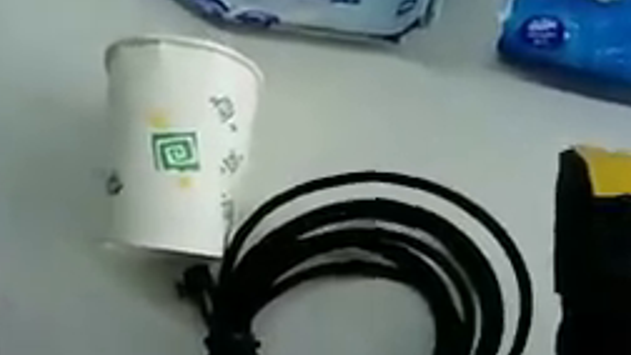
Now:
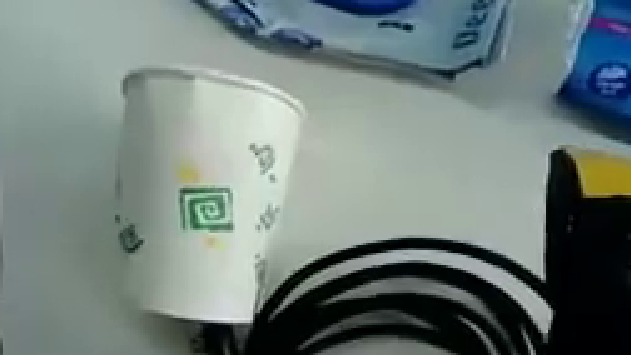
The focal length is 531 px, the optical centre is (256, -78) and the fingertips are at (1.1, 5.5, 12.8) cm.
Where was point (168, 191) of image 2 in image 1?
[141, 139]
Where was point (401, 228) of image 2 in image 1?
[353, 165]
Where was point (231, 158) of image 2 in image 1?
[195, 109]
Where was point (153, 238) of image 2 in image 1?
[131, 182]
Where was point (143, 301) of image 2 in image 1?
[126, 237]
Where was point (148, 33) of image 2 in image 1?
[126, 25]
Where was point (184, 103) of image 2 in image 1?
[151, 63]
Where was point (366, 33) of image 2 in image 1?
[318, 9]
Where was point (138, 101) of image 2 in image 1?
[116, 71]
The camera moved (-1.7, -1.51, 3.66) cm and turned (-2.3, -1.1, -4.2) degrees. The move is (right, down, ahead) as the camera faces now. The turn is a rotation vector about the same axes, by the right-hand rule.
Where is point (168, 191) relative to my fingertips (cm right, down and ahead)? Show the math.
Same point in image 1: (141, 139)
Lens distortion: too large to triangulate
Depth by eye ≈ 15.3 cm
Right of the camera ≈ -2.8 cm
Down from the camera ≈ 8.7 cm
Offset = (right, down, depth) - fingertips = (-2.8, 8.7, 15.3) - (1.1, 5.5, 12.8) = (-3.9, 3.2, 2.5) cm
Between the fingers? no
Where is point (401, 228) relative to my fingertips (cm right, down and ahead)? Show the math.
Same point in image 1: (353, 165)
Lens distortion: too large to triangulate
Depth by eye ≈ 18.3 cm
Right of the camera ≈ 5.9 cm
Down from the camera ≈ 12.4 cm
Offset = (right, down, depth) - fingertips = (5.9, 12.4, 18.3) - (1.1, 5.5, 12.8) = (4.8, 6.9, 5.5) cm
Between the fingers? no
